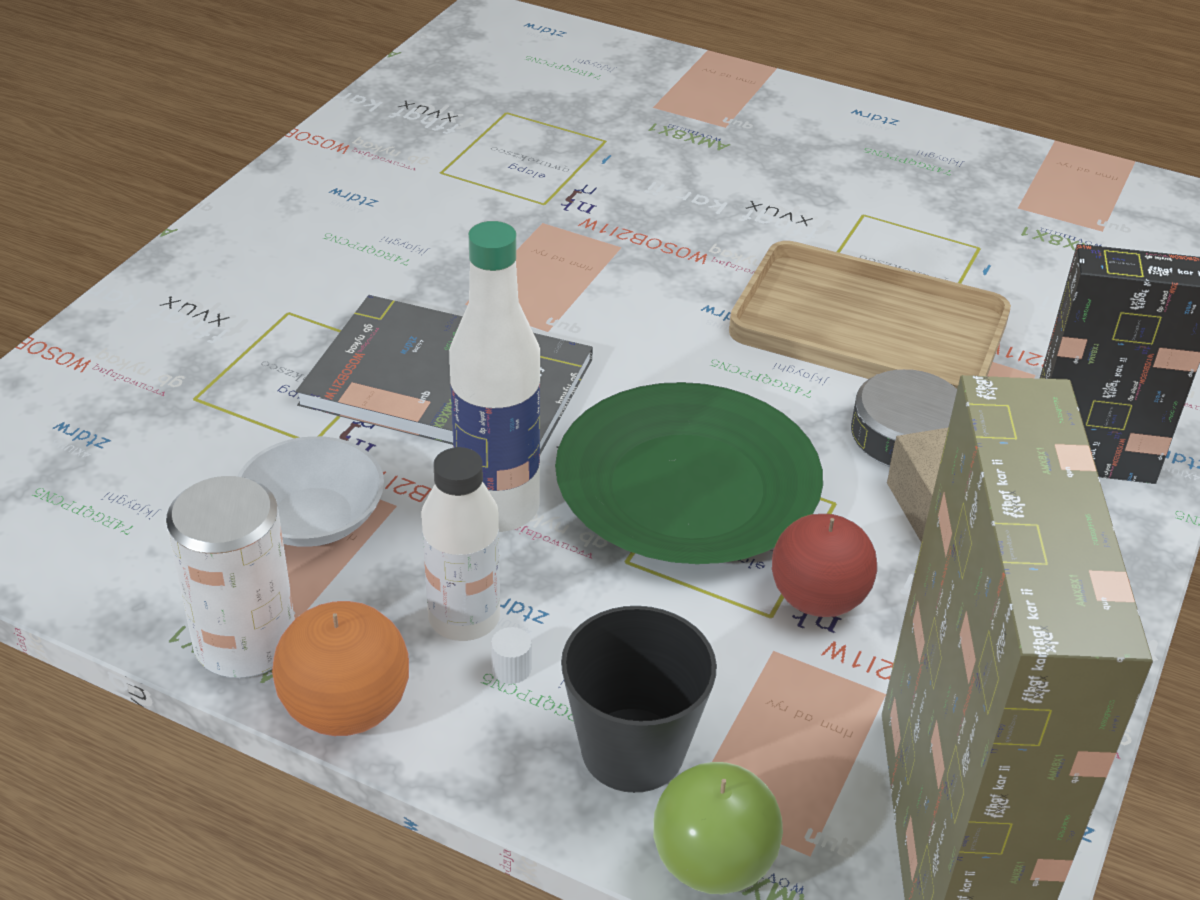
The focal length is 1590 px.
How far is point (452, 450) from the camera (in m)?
0.977
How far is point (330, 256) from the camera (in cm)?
135.9
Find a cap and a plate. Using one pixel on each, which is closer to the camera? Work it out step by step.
Cap: at (511, 655), depth ~ 99.9 cm
Plate: at (688, 472), depth ~ 116.3 cm
Comparison: 99.9 < 116.3
Answer: cap
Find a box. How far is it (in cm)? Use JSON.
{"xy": [1010, 652], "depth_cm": 69.6}
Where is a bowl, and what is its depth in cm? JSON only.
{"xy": [318, 487], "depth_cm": 113.9}
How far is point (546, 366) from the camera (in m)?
1.233
